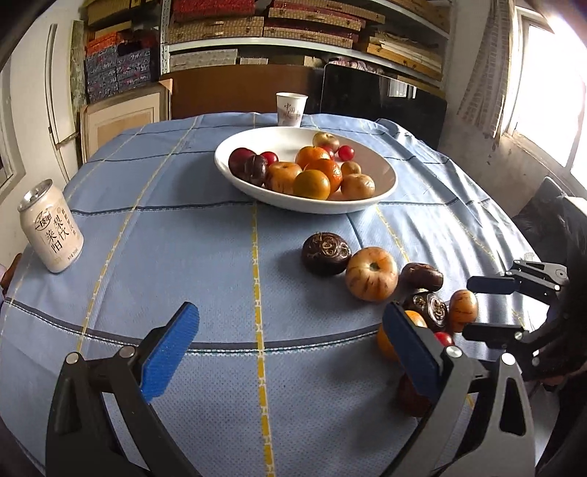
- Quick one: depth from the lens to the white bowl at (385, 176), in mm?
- That's 295 mm.
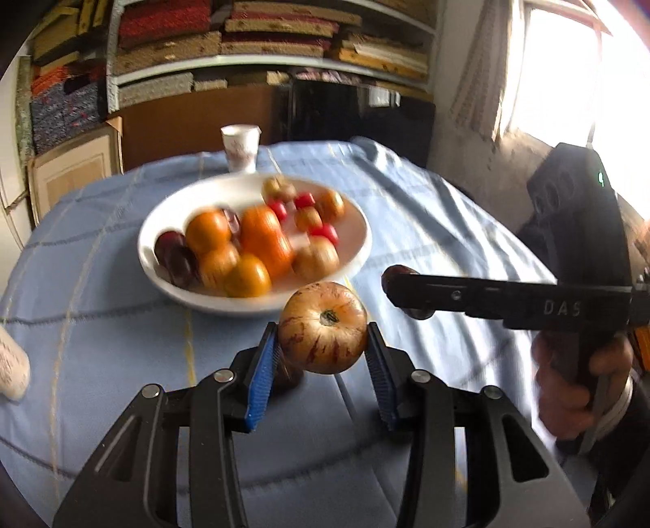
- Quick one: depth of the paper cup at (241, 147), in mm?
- That's 400 mm.
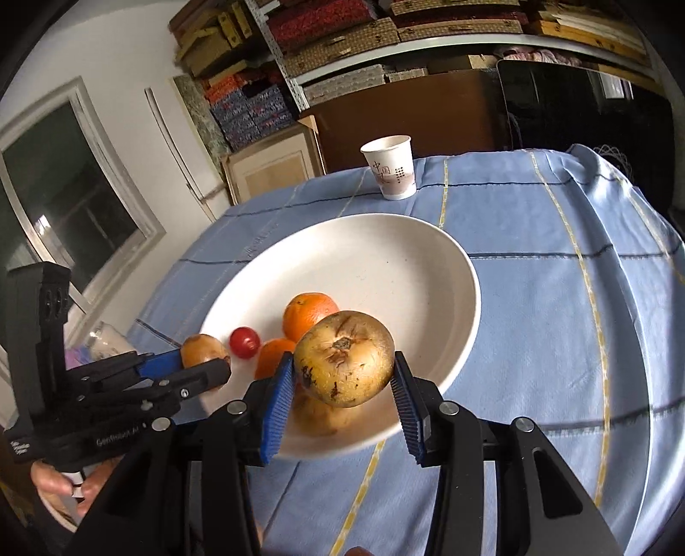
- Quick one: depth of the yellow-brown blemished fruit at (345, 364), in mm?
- That's 100 mm.
